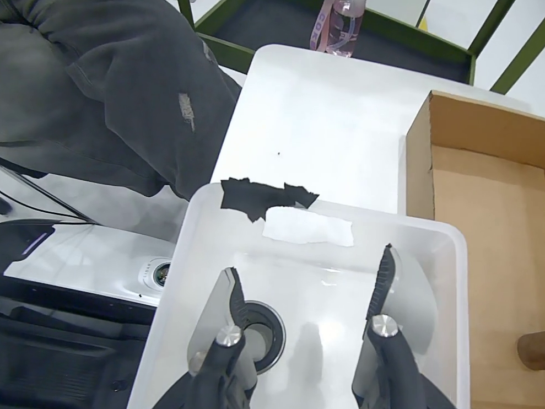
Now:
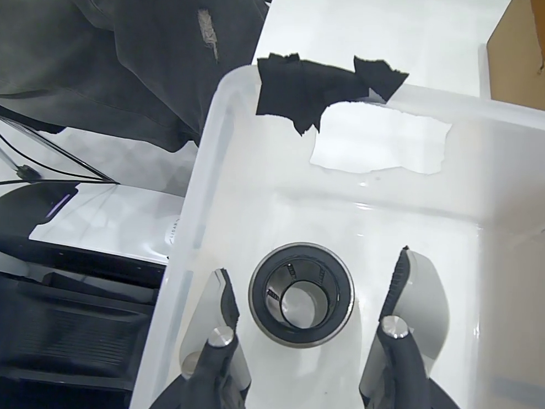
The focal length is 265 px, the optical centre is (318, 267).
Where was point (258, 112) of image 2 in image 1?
[222, 207]
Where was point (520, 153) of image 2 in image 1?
[402, 238]
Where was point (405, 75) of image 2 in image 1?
[317, 195]
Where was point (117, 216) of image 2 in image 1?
[92, 256]
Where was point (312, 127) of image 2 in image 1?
[260, 218]
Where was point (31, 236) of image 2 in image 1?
[6, 272]
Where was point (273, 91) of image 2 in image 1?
[232, 197]
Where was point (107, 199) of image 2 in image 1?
[83, 239]
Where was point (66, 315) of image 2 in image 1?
[35, 349]
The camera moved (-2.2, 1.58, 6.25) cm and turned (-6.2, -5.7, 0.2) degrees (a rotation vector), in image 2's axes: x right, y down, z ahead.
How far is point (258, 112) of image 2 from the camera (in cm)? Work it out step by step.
Same point in image 1: (222, 207)
Lens distortion: small
Without the rotation = (222, 207) rotated by (6.2, 5.7, -0.2) degrees = (248, 179)
Shift in y = 179 − 112 = 67 px
Pixels from centre = 179 − 267 = -88 px
Depth = (focal length × move down − pixels from centre × move ahead) ÷ shift = (265 × 1.58 − (-88) × 6.25) ÷ 67 = (418.7 − (-550)) ÷ 67 = 968.7 ÷ 67 = 14.5 cm
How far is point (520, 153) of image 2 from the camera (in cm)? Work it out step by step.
Same point in image 1: (402, 238)
Lens distortion: too large to triangulate
Depth by eye ≈ 13.3 cm
